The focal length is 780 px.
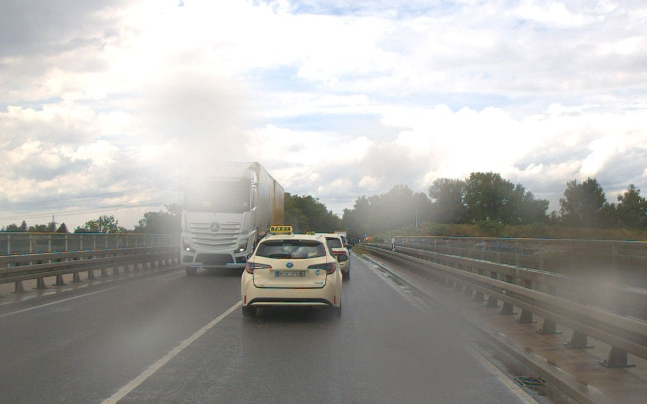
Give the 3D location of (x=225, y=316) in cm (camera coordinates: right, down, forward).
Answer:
(-175, 194, 1388)

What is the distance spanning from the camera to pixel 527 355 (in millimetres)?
9148

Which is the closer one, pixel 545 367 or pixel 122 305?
pixel 545 367

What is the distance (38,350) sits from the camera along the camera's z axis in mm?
9896

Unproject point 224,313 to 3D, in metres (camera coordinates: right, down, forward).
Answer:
(-1.78, 1.92, 14.06)

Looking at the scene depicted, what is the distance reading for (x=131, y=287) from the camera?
69.1ft

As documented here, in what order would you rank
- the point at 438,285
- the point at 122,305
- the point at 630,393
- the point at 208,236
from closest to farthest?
1. the point at 630,393
2. the point at 122,305
3. the point at 438,285
4. the point at 208,236

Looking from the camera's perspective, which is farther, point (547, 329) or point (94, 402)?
point (547, 329)

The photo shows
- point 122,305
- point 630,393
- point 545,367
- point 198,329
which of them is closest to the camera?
point 630,393

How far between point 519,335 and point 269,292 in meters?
4.14

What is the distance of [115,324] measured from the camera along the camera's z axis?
1263 cm

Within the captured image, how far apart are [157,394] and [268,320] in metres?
5.86

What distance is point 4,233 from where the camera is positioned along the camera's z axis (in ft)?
81.2

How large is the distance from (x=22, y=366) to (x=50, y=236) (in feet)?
69.9

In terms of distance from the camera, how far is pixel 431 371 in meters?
8.40

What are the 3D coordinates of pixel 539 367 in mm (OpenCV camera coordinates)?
(2398, 1748, 8515)

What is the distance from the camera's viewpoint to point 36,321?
1276cm

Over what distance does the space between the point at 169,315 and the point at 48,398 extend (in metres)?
7.01

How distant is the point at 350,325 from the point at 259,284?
1623 millimetres

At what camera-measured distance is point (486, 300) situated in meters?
16.1

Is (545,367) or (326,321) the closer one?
(545,367)

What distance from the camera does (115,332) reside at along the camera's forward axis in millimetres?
11463

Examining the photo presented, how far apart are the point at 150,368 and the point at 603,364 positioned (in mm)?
4924
